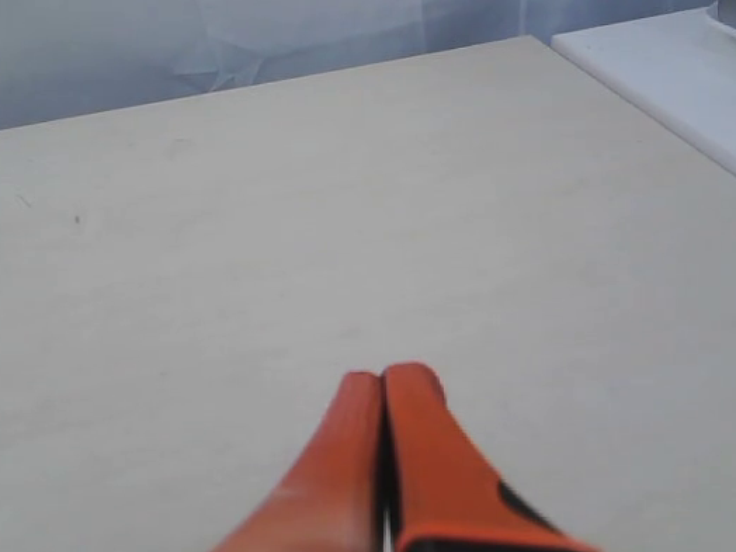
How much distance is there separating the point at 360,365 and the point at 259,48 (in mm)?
426

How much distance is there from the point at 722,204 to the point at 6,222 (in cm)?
48.0

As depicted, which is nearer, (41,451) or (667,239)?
(41,451)

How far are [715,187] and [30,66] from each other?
59.2 centimetres

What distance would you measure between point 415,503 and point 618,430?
0.861 feet

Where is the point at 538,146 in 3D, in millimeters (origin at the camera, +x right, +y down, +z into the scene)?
(127, -96, 510)

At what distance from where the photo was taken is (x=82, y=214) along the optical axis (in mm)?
491

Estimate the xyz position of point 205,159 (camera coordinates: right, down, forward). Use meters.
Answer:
(-0.126, -0.091, 0.537)

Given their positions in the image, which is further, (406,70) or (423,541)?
(406,70)

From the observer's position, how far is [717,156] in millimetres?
486

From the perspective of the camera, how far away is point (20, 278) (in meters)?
0.44

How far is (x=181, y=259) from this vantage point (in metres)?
0.44

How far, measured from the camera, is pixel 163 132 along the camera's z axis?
1.903ft

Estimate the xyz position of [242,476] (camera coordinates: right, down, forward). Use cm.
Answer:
(-5.5, 8.8, 31.3)

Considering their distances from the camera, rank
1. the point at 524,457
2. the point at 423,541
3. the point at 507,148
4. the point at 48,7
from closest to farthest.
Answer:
the point at 423,541 < the point at 524,457 < the point at 507,148 < the point at 48,7

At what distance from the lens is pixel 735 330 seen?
1.156ft

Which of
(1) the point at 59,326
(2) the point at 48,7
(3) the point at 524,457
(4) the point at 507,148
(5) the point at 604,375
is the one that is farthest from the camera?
(2) the point at 48,7

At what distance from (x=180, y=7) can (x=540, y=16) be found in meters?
0.36

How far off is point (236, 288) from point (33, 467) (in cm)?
13.8

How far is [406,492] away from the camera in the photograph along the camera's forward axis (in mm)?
80

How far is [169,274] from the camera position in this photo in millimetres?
428

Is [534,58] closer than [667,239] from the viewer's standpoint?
No

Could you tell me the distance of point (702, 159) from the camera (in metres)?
0.48
